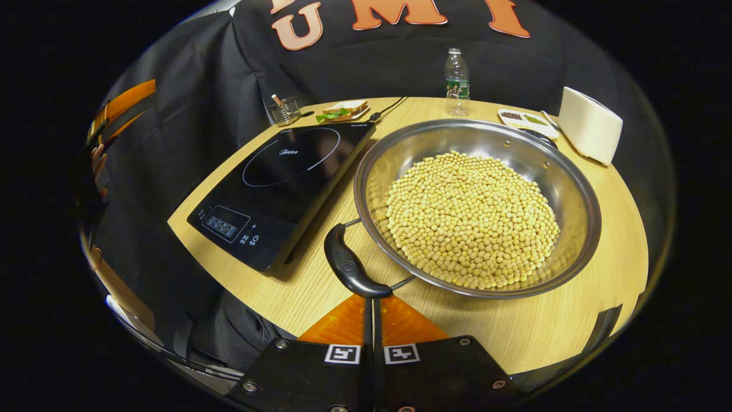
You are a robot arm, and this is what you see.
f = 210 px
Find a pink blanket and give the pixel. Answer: not found
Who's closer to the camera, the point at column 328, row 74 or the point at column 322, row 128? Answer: the point at column 322, row 128
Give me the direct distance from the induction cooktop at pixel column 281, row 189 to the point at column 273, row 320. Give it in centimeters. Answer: ~19.6cm
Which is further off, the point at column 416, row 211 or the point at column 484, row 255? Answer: the point at column 416, row 211
